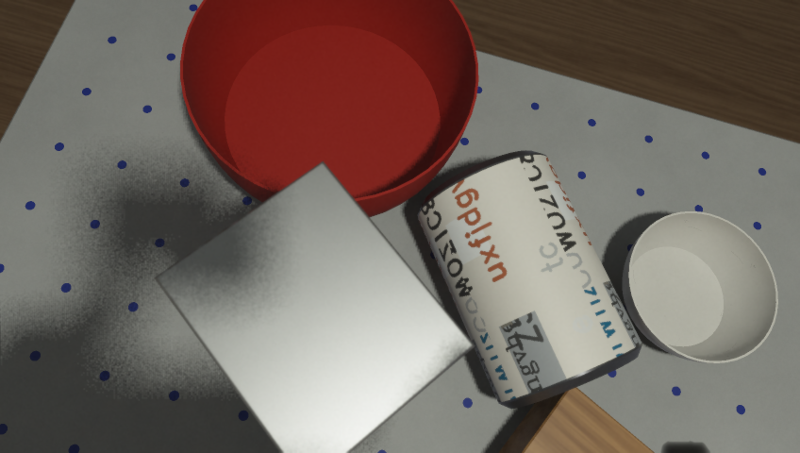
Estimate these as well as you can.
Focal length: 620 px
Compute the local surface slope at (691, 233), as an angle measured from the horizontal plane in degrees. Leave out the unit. 66
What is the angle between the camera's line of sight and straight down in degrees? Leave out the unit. 18
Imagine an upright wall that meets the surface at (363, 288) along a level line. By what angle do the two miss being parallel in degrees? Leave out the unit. 90
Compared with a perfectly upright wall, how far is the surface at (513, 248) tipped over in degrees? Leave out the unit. 71
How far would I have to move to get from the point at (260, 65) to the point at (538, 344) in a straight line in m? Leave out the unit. 0.23
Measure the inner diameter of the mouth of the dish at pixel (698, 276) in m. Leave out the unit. 0.08
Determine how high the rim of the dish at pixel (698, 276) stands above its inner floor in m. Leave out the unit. 0.03
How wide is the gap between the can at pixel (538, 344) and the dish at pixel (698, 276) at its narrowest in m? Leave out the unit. 0.01
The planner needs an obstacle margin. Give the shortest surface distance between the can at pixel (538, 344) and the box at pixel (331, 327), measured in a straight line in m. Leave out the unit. 0.03
